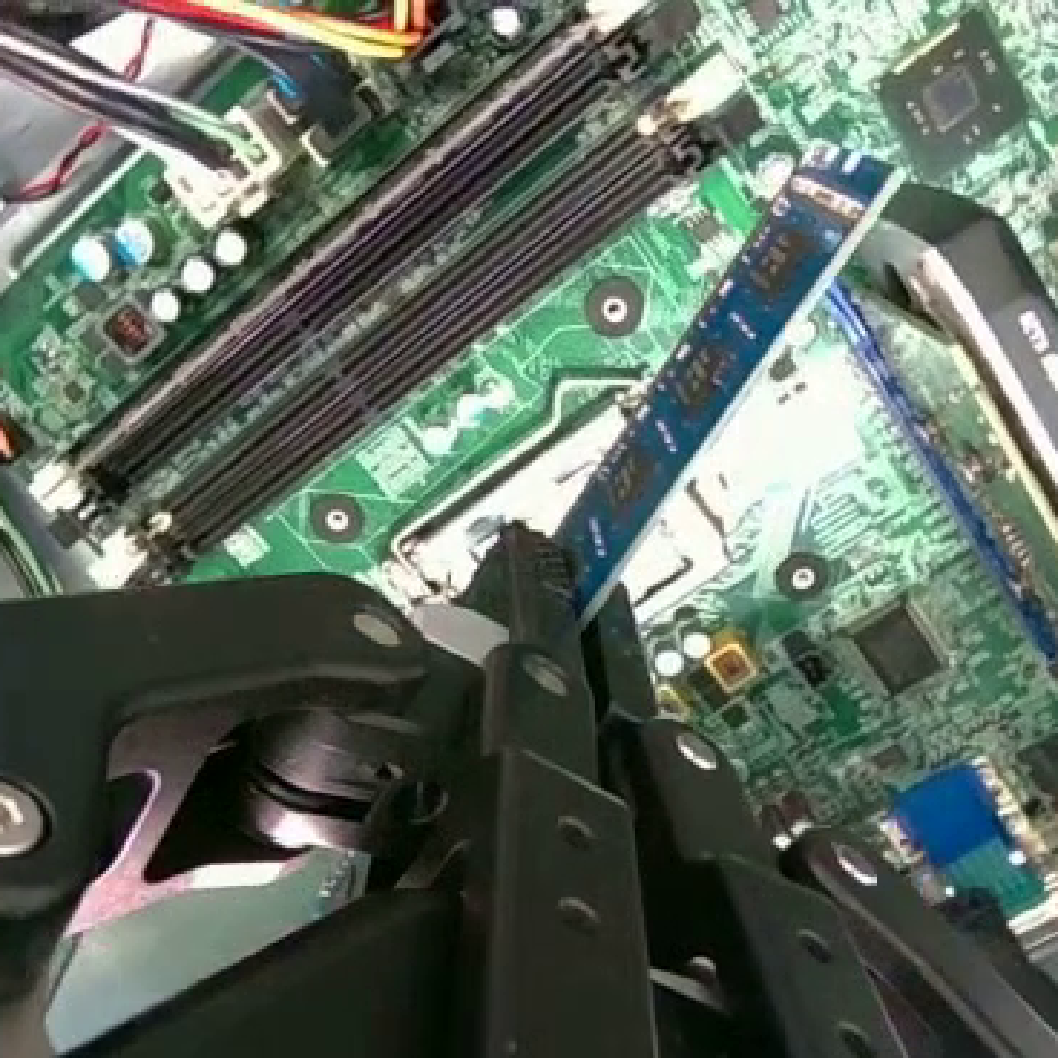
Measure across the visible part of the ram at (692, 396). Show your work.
Physical size ~ 6.2 cm
Opposite edges: (578, 562), (860, 156)
Size in the image = sqrt((860 - 578)**2 + (562 - 156)**2) = 494 px
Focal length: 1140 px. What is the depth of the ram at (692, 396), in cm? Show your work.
Depth = focal length * physical size / size in the image = 1140 * 6.2 / 494 = 14.3 cm
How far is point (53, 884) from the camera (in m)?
0.072
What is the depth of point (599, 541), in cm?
16.1
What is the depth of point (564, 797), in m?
0.099
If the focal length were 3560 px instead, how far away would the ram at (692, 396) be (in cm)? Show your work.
Depth = focal length * physical size / size in the image = 3560 * 6.2 / 494 = 44.7 cm
